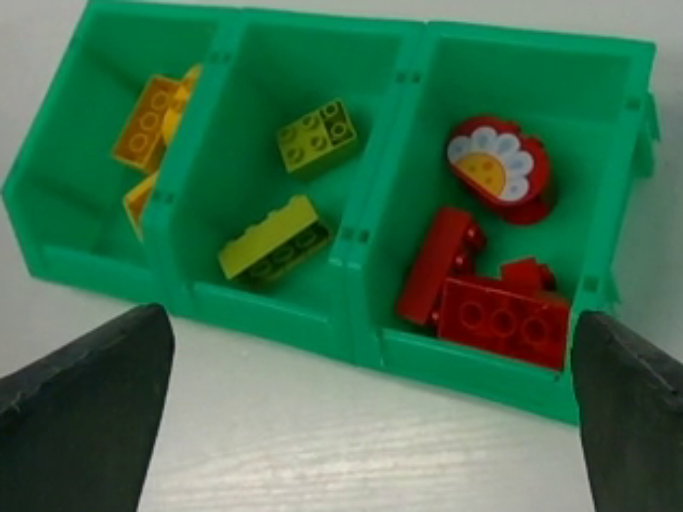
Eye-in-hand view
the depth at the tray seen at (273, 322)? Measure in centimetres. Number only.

46.5

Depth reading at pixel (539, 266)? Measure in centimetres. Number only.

42.0

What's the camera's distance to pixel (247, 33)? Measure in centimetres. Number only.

48.7

